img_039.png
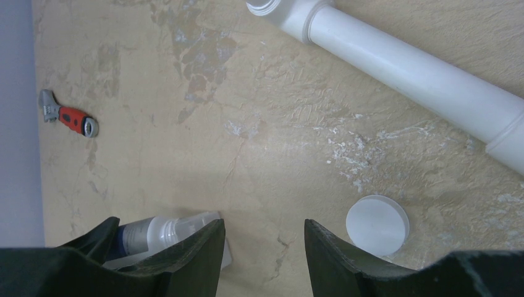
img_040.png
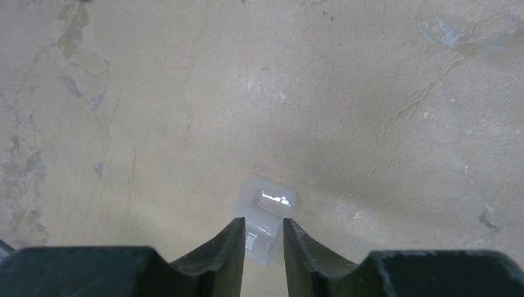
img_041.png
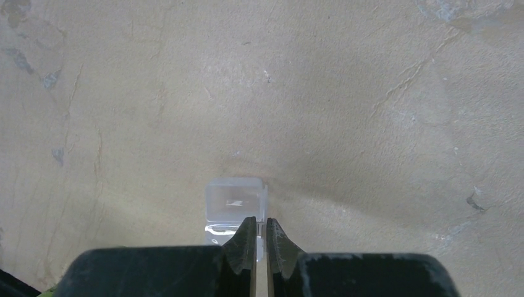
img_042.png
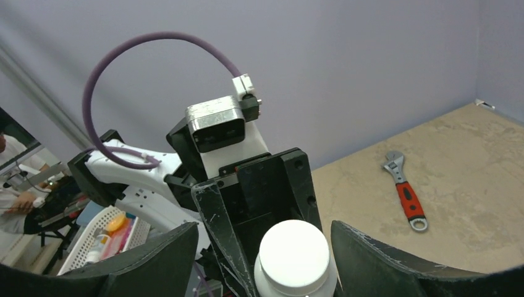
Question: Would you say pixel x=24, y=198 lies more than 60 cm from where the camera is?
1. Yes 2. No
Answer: 1. Yes

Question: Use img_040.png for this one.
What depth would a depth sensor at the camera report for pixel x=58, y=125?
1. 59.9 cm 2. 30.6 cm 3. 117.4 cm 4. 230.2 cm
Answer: 2. 30.6 cm

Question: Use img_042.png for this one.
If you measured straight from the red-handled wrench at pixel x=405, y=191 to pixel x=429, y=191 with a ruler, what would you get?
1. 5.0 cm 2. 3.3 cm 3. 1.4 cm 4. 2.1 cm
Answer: 1. 5.0 cm

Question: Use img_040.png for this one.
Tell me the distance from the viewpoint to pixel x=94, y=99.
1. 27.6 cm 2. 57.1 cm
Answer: 1. 27.6 cm

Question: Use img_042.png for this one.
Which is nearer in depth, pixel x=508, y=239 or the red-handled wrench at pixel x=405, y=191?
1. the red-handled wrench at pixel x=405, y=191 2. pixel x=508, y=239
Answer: 2. pixel x=508, y=239

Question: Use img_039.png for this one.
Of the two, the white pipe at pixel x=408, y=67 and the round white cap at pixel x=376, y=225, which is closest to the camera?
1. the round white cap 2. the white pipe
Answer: 2. the white pipe

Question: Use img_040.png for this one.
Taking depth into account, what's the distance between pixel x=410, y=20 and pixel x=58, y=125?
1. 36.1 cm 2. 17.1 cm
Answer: 1. 36.1 cm

